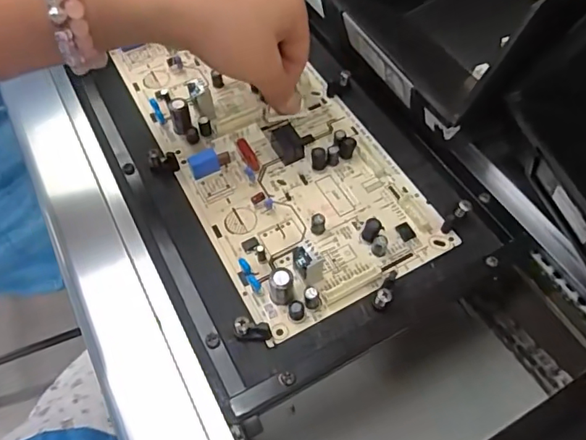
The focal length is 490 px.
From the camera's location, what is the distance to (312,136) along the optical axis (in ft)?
1.12

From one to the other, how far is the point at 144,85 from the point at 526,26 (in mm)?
263

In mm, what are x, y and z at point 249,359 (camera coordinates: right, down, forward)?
(-23, 74, 262)

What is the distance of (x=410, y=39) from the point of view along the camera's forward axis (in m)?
0.41

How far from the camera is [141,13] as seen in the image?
0.24 metres

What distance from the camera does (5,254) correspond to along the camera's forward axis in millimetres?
578

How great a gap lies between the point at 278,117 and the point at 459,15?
0.632ft

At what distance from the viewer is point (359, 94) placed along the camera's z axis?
36.1cm

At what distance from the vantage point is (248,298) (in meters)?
0.28

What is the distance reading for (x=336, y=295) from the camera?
276 millimetres

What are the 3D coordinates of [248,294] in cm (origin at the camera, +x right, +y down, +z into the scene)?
(-2.5, 4.2, 28.0)

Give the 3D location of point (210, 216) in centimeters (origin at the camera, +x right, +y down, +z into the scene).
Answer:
(-5.1, -0.2, 30.8)

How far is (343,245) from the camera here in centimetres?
29.6

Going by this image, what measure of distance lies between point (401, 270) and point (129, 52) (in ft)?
0.89

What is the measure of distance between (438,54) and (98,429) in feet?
1.50

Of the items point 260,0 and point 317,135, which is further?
point 317,135

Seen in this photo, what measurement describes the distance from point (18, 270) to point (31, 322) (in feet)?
2.01

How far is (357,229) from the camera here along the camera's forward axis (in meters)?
0.30

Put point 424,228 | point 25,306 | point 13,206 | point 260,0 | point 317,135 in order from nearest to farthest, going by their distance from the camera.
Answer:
point 260,0 → point 424,228 → point 317,135 → point 13,206 → point 25,306

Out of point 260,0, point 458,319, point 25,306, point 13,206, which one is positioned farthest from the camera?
point 25,306

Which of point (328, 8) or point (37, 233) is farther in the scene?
point (37, 233)

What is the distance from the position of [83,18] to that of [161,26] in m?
0.04

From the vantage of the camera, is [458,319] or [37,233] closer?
[458,319]
